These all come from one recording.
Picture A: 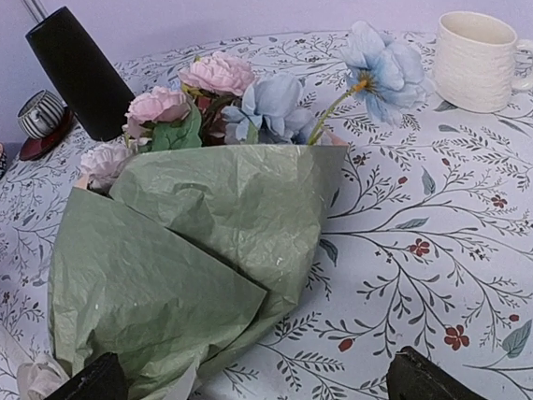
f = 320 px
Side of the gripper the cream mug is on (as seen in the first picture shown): right
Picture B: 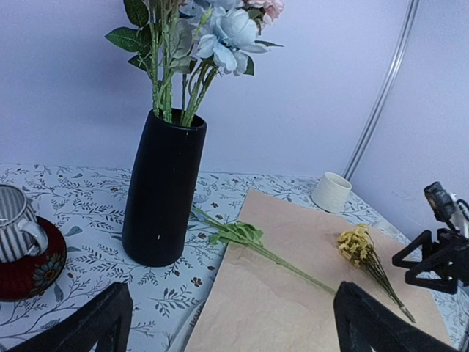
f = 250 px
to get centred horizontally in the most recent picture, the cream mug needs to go right.
